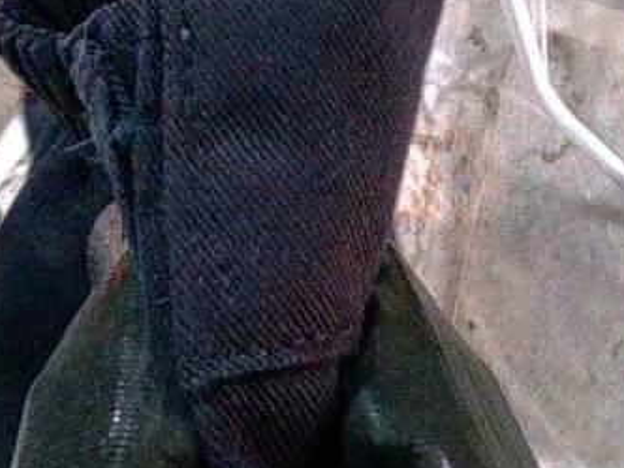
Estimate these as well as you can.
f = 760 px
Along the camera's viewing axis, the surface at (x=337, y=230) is 6.2 cm out.
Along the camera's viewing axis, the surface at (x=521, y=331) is 92.0 cm out.
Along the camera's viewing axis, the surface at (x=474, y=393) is 6.3 cm out.
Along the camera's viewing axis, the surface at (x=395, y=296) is 6.9 cm out.
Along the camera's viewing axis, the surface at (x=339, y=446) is 6.2 cm out.
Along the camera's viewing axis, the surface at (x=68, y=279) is 10.9 cm out.
